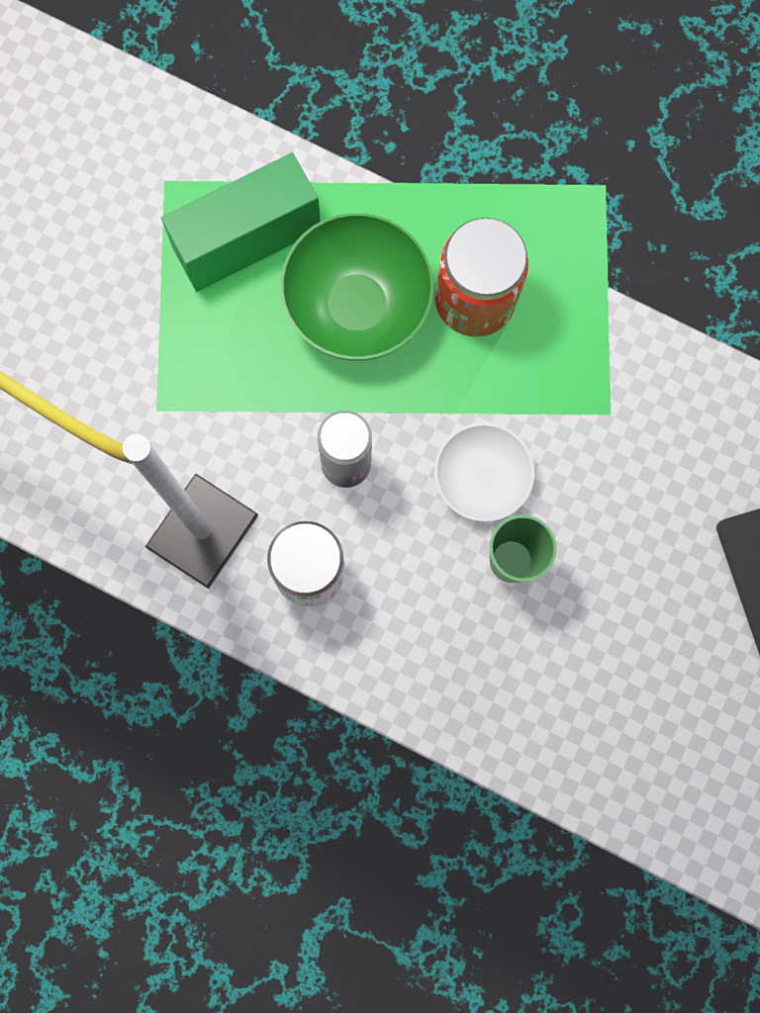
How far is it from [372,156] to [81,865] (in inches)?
49.03

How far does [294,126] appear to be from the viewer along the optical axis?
2.259m

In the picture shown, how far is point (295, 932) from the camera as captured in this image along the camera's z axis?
6.693ft

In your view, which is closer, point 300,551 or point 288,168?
point 300,551

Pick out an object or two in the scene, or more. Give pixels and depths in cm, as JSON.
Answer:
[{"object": "block", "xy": [242, 222], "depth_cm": 135.6}, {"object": "cup", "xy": [522, 549], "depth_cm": 139.2}]

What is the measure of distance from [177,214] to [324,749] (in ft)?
3.294

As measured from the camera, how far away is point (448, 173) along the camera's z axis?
224.9 cm

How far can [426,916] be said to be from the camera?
2.047m

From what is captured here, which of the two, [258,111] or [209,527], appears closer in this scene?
[209,527]

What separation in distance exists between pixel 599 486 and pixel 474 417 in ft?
0.494

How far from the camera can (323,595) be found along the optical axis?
130.0 centimetres

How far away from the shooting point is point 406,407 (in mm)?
1419

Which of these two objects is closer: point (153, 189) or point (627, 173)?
point (153, 189)

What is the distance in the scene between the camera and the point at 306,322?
141.1cm

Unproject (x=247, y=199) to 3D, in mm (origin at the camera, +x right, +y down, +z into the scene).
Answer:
(-135, -314, 1360)

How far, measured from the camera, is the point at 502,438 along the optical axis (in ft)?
4.594

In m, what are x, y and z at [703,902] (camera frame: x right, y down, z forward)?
(0.499, 0.612, 2.056)

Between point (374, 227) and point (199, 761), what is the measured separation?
100.6 centimetres
